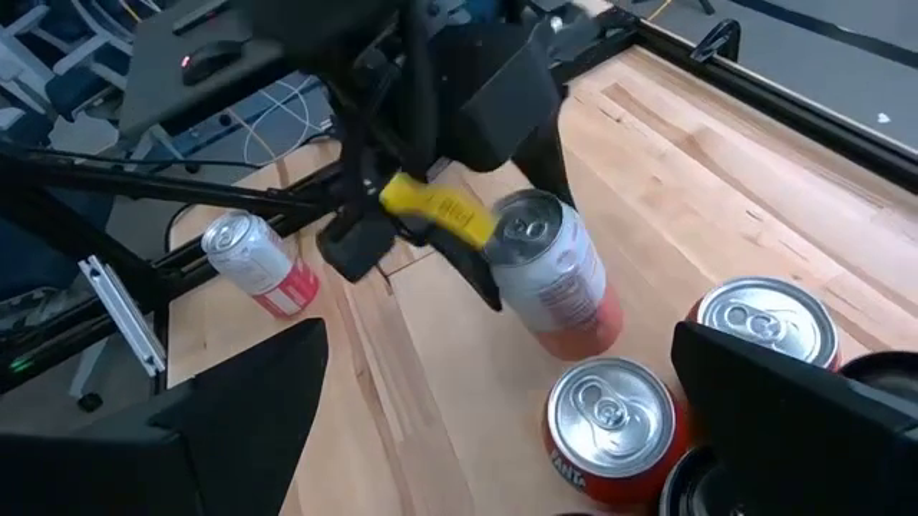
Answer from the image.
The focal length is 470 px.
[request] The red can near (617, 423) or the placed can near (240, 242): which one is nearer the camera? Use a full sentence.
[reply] Of the red can near (617, 423) and the placed can near (240, 242), nearest the camera position is the red can.
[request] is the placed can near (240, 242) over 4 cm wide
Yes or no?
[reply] Yes
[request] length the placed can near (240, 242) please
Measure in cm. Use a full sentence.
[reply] The true length of the placed can near (240, 242), not its pixel size, is 12.8 cm.
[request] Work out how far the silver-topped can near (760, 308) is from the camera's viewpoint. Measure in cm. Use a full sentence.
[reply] The silver-topped can near (760, 308) lies at roughly 21.5 cm from the camera.
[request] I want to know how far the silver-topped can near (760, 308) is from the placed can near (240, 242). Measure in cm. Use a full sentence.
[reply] The 3D distance between the silver-topped can near (760, 308) and the placed can near (240, 242) comes to 42.2 cm.
